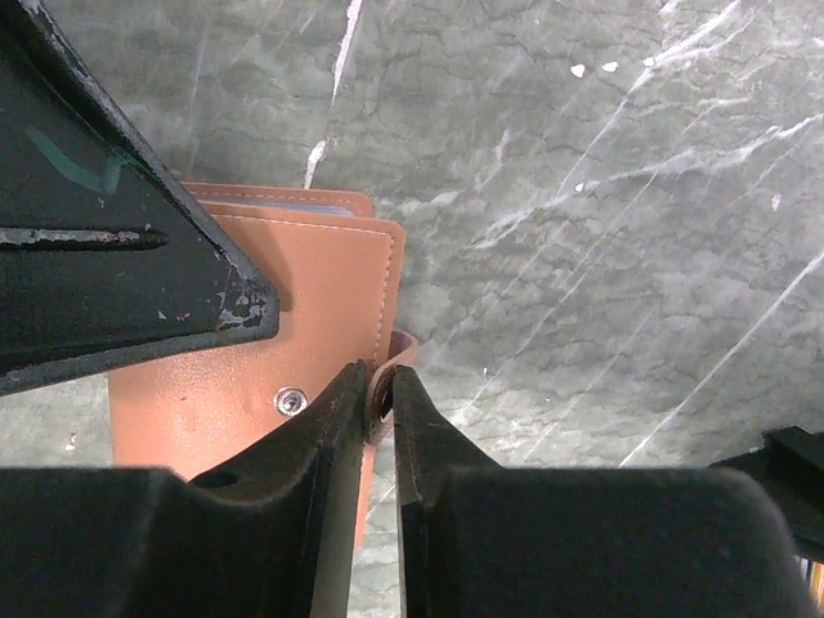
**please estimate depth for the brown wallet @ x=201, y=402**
6 inches

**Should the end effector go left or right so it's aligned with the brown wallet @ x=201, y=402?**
Left

